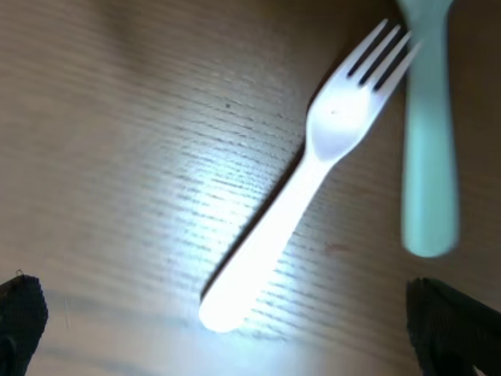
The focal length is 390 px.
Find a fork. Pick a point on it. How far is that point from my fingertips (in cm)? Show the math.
Where the fingertips would meet: at (216, 298), depth ≈ 9.5 cm
Fork: at (351, 100), depth ≈ 15.9 cm
Ahead = object depth − fingertip depth = 15.9 − 9.5 = 6.4 cm
Right of the fingertips ≈ 5.4 cm
Down from the fingertips ≈ -5.8 cm
Total distance = √(ahead² + right² + down²) = √(6.4² + 5.4² + (-5.8)²) = 10.2 cm
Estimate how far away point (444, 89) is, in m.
0.155
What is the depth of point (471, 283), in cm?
18.6
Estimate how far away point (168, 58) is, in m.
0.159
